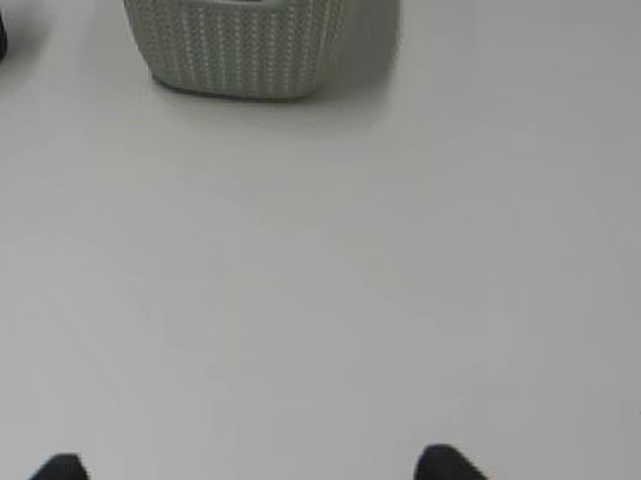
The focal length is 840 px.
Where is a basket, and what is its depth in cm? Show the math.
Pixel: (273, 49)
Endpoints: (131, 29), (348, 29)
Size in pixels = 348 - 131 = 217 px
Actual size ≈ 13.0 cm
Distance = focal length * actual size / size in pixels = 840 * 13.0 / 217 = 50.3 cm
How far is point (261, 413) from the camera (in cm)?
38.5
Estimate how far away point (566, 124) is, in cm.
51.8
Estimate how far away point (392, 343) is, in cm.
41.1
